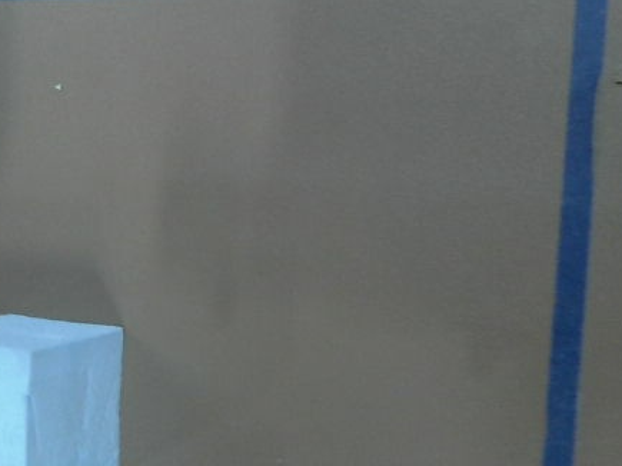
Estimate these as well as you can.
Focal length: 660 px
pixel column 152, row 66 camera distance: 11 inches
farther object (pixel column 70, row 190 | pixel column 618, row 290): Pixel column 70, row 190
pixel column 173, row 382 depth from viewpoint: 11 inches
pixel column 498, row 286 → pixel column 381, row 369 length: 2 inches
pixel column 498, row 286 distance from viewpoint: 9 inches
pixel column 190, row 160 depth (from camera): 11 inches
